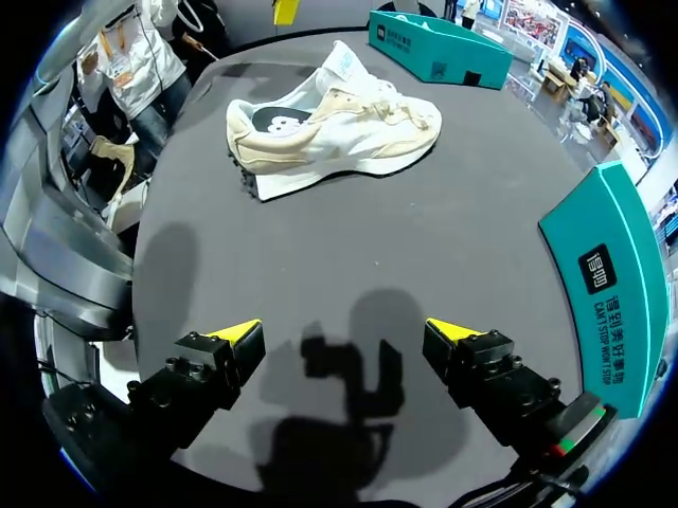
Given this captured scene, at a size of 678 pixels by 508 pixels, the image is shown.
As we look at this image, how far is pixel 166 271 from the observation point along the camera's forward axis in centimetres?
23.2

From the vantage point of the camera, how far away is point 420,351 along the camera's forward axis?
0.629ft

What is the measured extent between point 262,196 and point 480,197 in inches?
11.37

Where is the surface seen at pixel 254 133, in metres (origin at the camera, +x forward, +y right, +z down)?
(0.193, -0.089, -0.110)

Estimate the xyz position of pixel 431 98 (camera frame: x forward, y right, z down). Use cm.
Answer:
(36.9, 18.2, -30.0)

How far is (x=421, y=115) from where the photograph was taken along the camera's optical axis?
0.820 feet

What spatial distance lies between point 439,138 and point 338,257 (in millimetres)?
258

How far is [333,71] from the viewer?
17.1cm

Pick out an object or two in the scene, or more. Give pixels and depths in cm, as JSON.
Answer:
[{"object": "sneaker", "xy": [328, 121], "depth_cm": 20.3}]

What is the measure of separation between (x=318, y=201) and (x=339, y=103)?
0.118 m

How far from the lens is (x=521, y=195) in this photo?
0.266 m

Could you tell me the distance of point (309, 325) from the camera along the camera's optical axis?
8.16 inches

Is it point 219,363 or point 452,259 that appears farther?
point 452,259

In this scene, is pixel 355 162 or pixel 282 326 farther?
pixel 355 162

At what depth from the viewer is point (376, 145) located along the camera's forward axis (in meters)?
0.243

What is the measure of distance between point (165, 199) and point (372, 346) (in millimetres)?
378

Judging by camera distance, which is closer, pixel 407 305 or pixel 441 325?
pixel 441 325

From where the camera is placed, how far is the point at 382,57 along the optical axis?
1.573ft
